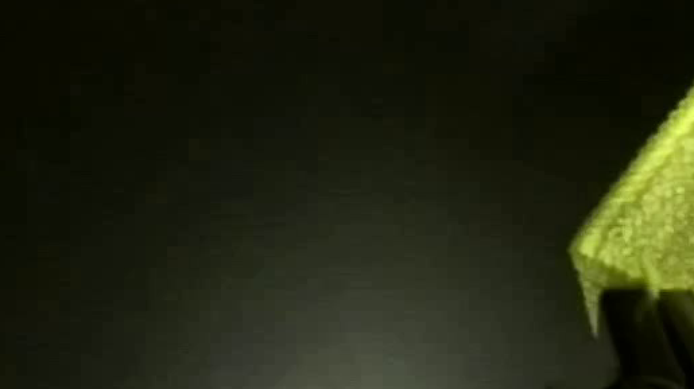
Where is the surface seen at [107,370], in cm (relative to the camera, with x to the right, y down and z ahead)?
(-6.5, 4.9, 28.2)

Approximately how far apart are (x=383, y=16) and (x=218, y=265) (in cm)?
8.0

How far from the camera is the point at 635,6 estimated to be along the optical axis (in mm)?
230

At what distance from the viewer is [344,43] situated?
0.247 metres

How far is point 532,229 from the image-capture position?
0.250 meters

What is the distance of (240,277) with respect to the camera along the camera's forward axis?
0.268 m

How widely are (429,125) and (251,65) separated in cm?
4.7

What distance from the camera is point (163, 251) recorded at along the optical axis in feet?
0.886

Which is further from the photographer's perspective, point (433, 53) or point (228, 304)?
point (228, 304)

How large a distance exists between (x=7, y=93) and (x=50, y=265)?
47 mm

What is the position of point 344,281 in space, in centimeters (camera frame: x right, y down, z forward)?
(0.0, 2.3, 26.3)

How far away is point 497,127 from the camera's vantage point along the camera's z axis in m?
0.244

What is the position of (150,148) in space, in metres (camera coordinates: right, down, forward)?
(-0.050, -0.012, 0.264)

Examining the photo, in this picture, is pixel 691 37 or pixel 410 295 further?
pixel 410 295

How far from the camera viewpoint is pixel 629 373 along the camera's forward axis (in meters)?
0.133

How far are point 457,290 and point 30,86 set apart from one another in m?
0.121

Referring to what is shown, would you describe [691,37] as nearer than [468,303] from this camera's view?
Yes

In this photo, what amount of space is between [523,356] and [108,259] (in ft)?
0.373

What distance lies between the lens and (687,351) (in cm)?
14.1

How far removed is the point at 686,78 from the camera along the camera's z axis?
23.2 centimetres

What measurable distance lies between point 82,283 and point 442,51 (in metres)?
0.116
